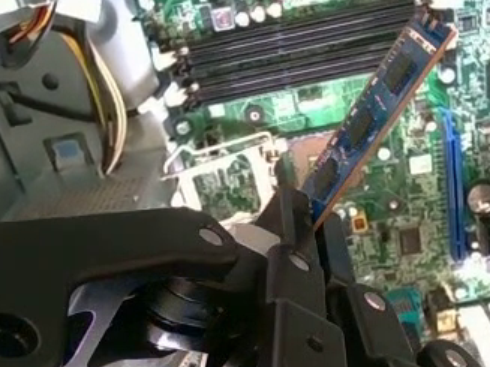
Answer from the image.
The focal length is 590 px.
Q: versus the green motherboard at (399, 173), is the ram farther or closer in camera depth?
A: Closer.
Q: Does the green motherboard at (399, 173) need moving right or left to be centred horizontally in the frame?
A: Left.
